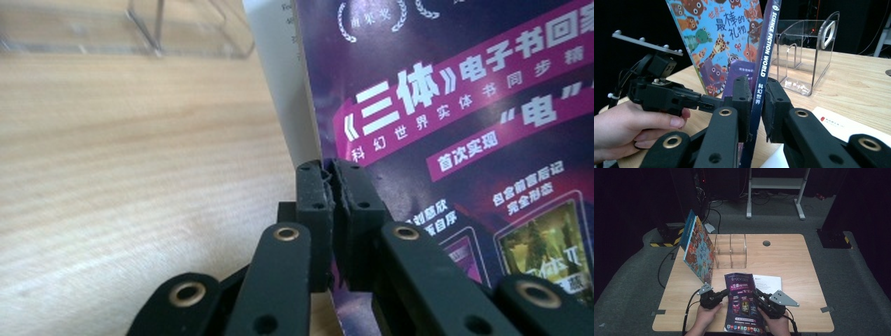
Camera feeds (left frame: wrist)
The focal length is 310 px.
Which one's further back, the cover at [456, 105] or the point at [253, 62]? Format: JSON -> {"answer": "point at [253, 62]"}
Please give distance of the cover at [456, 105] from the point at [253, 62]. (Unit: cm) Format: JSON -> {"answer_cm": 18.8}
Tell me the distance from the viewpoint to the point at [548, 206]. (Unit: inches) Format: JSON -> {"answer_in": 5.6}
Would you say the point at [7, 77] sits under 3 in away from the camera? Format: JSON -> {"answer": false}
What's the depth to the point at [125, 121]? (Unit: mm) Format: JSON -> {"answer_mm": 164}
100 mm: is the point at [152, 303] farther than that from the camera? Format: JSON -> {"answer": false}
